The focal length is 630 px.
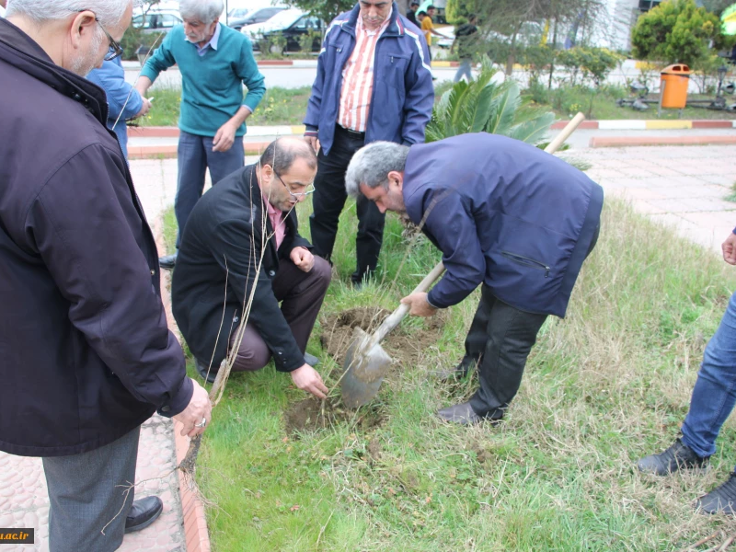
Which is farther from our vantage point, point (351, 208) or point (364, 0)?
point (351, 208)

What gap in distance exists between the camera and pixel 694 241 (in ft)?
18.6

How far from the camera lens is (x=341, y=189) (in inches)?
168

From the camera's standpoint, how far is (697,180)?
8.20m

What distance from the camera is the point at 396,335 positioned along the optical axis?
12.7ft

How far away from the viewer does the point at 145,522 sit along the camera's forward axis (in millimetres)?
2479

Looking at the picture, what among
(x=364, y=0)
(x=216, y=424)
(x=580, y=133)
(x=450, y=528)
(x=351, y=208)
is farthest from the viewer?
(x=580, y=133)

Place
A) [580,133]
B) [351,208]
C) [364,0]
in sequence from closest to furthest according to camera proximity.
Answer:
[364,0]
[351,208]
[580,133]

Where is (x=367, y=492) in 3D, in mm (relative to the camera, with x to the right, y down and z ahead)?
(-2, 915, 2647)

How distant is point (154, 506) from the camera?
251cm

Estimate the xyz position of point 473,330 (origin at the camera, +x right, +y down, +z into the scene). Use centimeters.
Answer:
(56, 29, 337)

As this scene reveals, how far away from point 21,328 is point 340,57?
3.15 meters

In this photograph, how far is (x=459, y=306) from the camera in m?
4.11

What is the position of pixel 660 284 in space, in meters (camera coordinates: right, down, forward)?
(2.07, 0.06, 4.46)

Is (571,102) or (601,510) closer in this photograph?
(601,510)

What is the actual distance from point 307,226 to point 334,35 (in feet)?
5.11

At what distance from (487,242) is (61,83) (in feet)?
6.03

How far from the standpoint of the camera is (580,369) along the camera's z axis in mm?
3487

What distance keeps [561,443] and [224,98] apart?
123 inches

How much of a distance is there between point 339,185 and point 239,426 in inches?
75.7

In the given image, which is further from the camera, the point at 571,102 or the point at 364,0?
the point at 571,102

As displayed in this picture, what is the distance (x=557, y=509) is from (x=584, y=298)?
1947 mm

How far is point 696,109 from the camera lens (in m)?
13.4
